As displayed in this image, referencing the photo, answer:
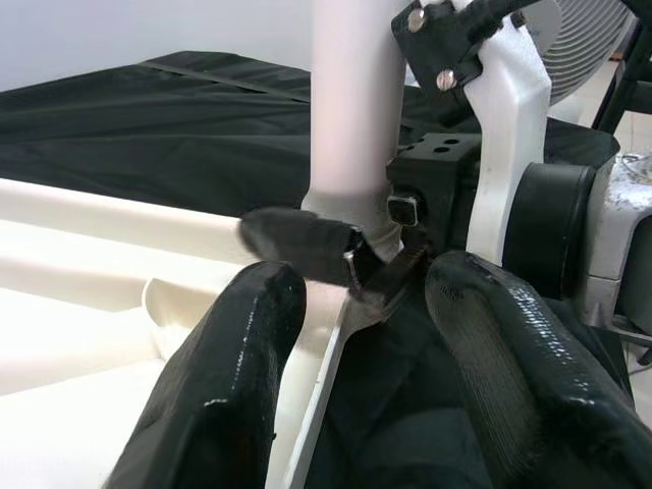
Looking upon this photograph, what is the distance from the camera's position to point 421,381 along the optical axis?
214mm

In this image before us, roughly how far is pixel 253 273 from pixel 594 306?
0.101 m

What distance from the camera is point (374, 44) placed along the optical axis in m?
0.155

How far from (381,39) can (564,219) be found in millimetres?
92

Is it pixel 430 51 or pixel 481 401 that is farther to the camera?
pixel 430 51

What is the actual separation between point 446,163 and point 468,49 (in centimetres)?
3.5

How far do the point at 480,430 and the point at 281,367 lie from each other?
0.123 ft

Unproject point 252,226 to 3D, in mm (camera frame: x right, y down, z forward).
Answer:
(-31, -7, 165)

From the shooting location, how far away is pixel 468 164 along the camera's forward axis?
5.53 inches

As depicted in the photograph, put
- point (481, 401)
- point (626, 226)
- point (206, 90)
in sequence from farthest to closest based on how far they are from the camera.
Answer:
point (206, 90) > point (626, 226) > point (481, 401)

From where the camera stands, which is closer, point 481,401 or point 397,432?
point 481,401

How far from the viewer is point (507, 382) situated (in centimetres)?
6.3

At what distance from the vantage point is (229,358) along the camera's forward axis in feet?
0.200

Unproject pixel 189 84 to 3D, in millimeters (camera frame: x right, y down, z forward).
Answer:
(-191, -219, 565)

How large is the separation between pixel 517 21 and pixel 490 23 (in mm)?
13

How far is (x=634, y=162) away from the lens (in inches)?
4.47

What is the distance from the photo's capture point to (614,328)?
0.121 m

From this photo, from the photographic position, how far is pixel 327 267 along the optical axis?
0.470ft

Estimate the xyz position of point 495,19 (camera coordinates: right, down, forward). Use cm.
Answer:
(4.5, -6.0, 11.0)

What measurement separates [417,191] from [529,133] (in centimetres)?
4.1

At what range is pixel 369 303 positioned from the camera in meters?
0.141

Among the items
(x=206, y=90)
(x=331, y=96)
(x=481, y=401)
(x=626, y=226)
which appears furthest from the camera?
(x=206, y=90)

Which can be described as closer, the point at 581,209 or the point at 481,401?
the point at 481,401
